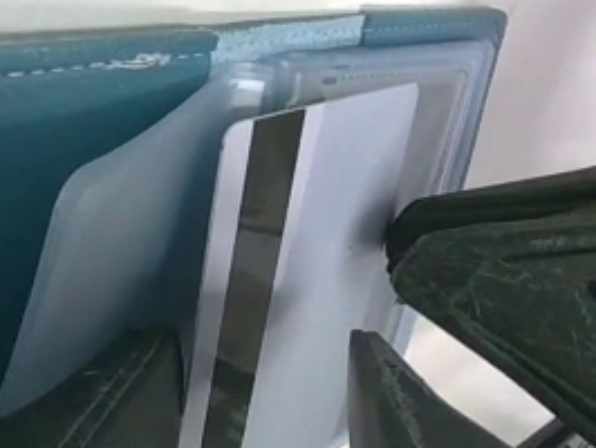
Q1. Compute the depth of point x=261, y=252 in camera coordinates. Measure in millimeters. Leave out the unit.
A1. 149

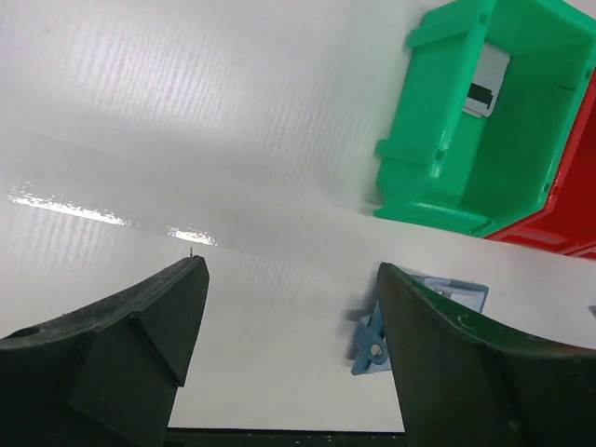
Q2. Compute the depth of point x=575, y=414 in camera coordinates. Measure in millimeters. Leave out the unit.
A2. 45

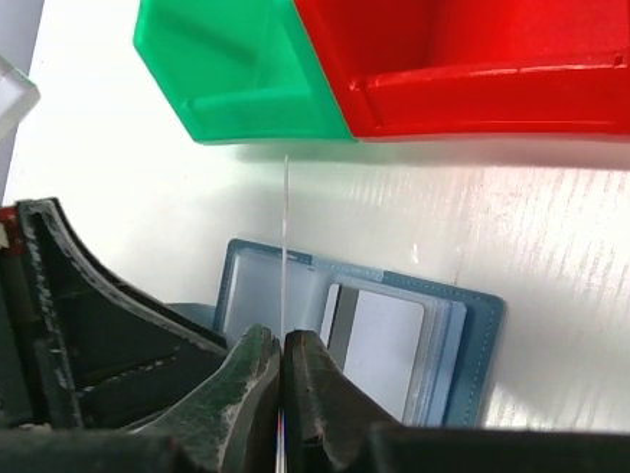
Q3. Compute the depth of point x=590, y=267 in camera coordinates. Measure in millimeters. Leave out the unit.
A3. 201

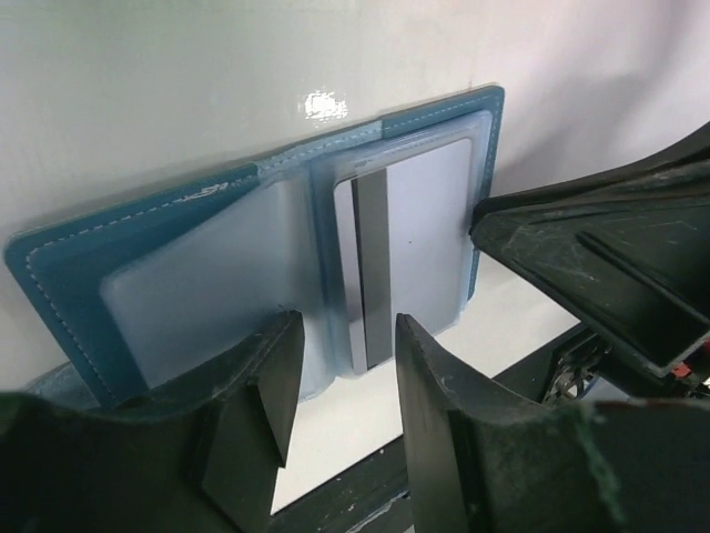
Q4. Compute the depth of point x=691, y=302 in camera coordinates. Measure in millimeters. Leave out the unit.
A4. 146

